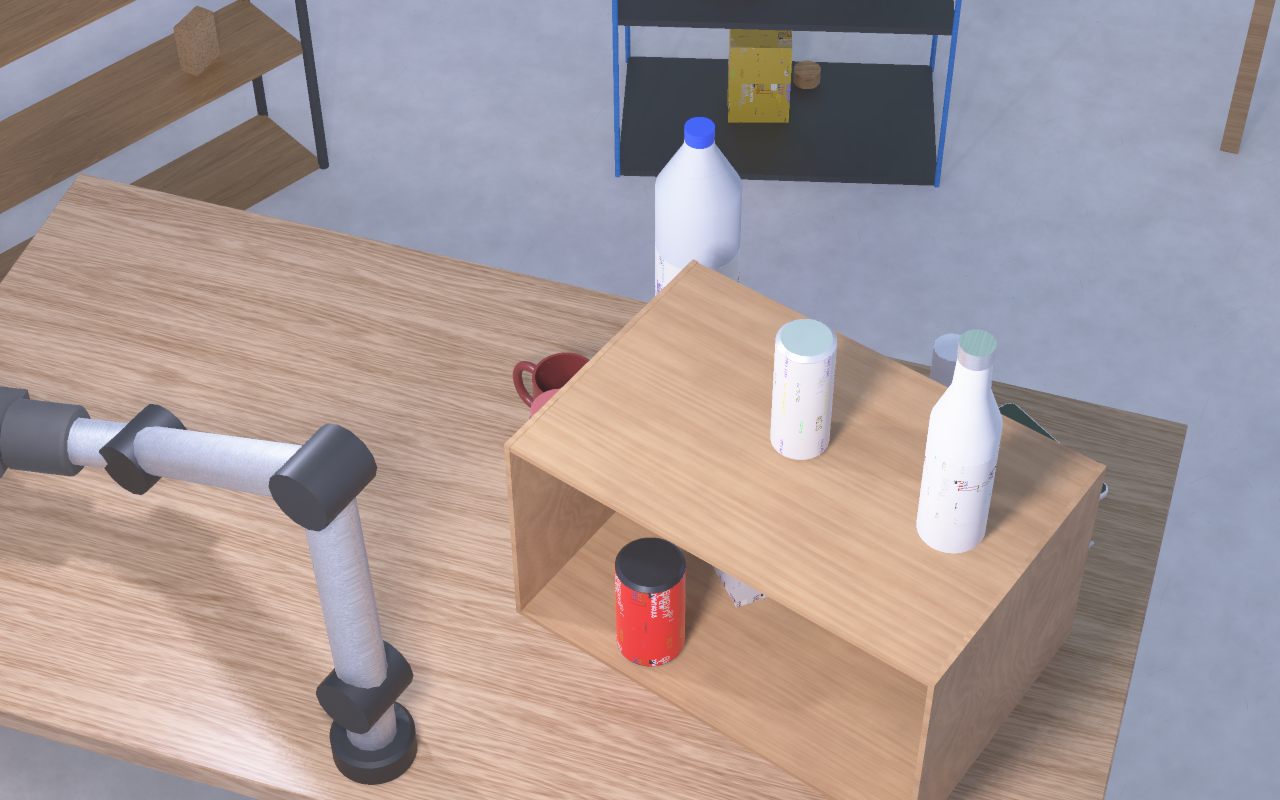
How far do you reckon the surface at 888,799 is from the bottle seen at 961,451?
Answer: 39 cm
distance from camera to the can seen at 650,601?
Answer: 215 cm
Distance of the bottle seen at 961,451 from the lens?
Answer: 191 cm
The surface at 557,501 to the surface at 768,615, how far?
Answer: 24 cm
What's the distance from my viewpoint to the surface at 768,615?
Answer: 227 cm
Compute the depth of the surface at 795,678 in camera coordinates.
Answer: 222 cm
How far is the surface at 788,467 away from the can seen at 650,601?
Answer: 19 cm
